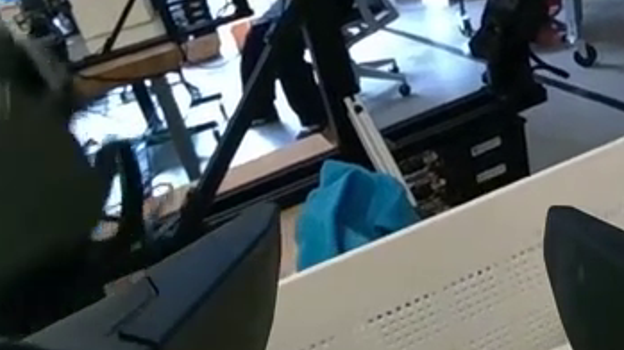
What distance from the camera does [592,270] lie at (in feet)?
0.28

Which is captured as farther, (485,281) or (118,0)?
(118,0)

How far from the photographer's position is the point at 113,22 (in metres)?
2.14

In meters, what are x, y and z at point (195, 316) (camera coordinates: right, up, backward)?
(-0.013, -0.016, -0.068)

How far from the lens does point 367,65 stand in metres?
3.48

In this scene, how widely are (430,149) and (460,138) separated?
0.142 ft

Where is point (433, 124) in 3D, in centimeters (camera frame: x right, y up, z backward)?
(16.3, 6.8, -75.9)

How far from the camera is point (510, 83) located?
75.2cm

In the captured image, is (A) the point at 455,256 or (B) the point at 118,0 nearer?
(A) the point at 455,256

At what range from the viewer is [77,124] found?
23.6 cm

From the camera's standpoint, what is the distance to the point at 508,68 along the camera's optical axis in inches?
29.22

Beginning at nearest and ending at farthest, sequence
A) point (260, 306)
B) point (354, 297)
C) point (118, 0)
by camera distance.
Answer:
point (260, 306) < point (354, 297) < point (118, 0)

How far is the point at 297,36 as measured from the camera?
0.65m

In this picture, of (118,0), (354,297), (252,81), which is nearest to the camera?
(354,297)

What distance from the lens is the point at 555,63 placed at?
293.5cm

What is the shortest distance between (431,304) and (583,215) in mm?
123

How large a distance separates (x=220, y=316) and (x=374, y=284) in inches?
5.35

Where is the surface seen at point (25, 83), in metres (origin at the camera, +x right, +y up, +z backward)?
(-0.110, 0.036, -0.231)

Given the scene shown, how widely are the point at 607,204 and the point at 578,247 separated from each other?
153 millimetres

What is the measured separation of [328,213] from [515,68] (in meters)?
0.39

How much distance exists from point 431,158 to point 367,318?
566 millimetres

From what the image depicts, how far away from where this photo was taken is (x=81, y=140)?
23.4cm

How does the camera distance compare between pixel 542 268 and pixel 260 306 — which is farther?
pixel 542 268
